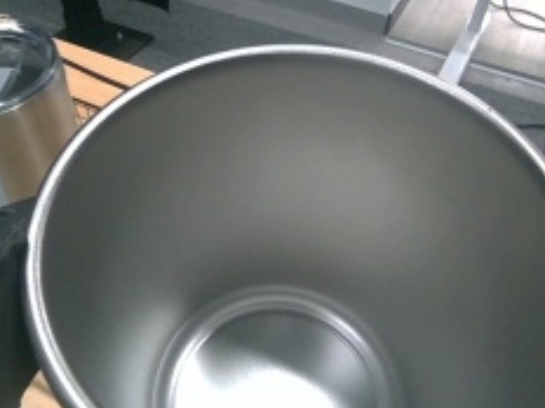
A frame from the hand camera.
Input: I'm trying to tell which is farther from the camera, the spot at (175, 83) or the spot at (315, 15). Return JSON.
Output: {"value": "spot at (315, 15)"}
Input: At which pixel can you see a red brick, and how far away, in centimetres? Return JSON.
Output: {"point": null, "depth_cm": null}
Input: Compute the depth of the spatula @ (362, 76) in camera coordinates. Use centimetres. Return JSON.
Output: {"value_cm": null}
